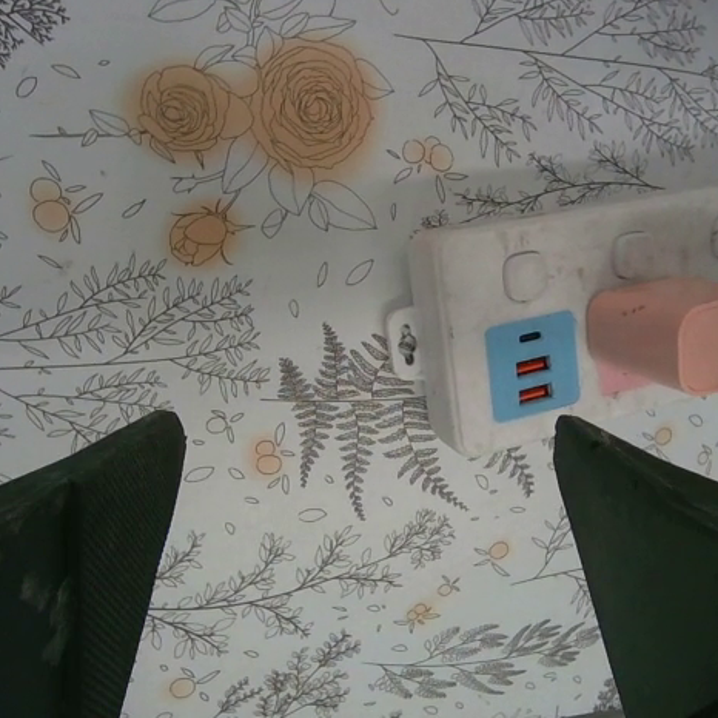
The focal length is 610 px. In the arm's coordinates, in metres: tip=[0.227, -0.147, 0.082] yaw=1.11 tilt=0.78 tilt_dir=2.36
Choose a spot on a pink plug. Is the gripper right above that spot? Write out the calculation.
Pink plug: at (691, 333)
Going straight down, the gripper lands at: (308, 376)
Error right in the picture ≈ 0.094 m
Error up in the picture ≈ 0.021 m
Picture right, in the arm's axes = (cos(yaw), sin(yaw)) = (cos(1.11), sin(1.11)) = (0.445, 0.896)
Picture up, in the arm's axes = (-sin(yaw), cos(yaw)) = (-0.896, 0.445)
Move = error right * picture right + error up * picture up = 0.094 * (0.445, 0.896) + 0.021 * (-0.896, 0.445) = (0.023, 0.094) m
New position = tip + move = (0.227, -0.147) + (0.023, 0.094) = (0.250, -0.053) m
Distance to move = sqrt(0.023^2 + 0.094^2) = 0.097 m
Lined up (within 0.02 m)? 0.097 >= 0.02, so no
